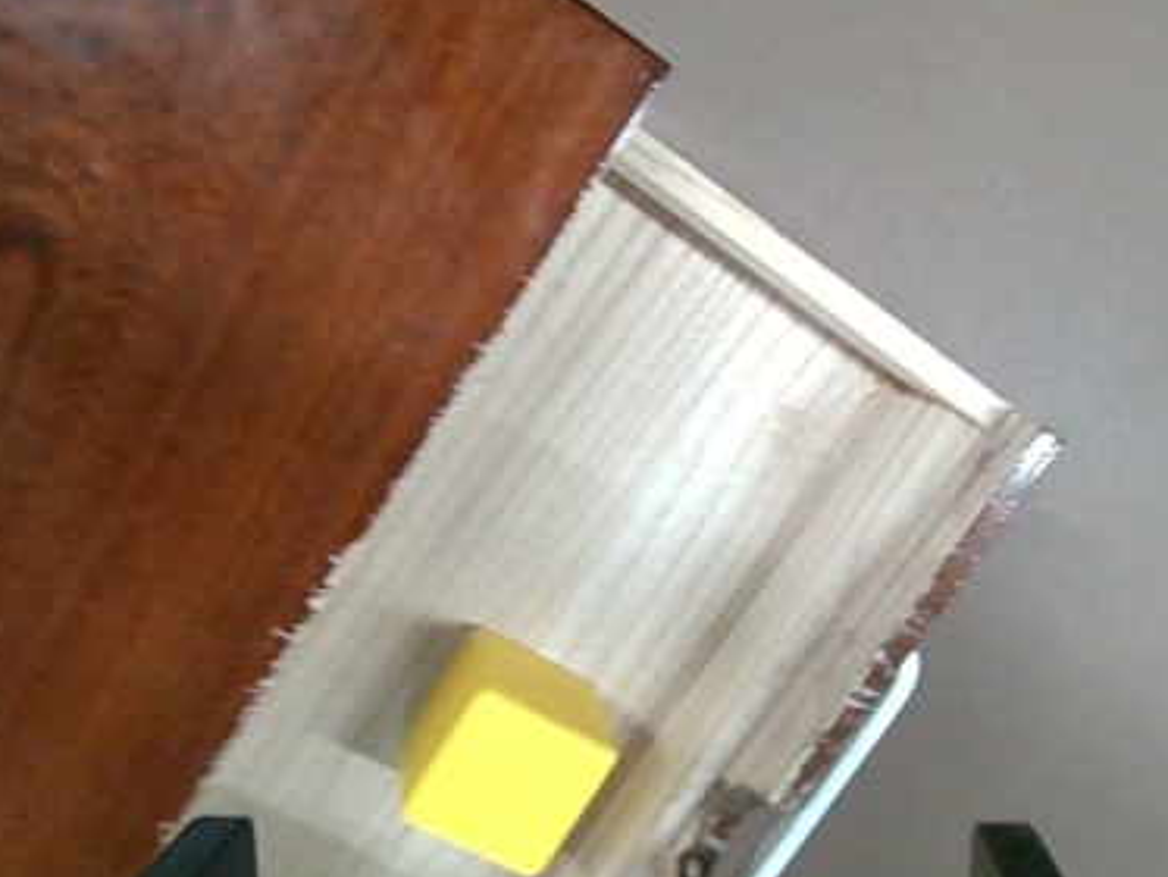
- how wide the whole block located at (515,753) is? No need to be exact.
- 6 cm.
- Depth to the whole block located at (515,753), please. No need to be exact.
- 36 cm.
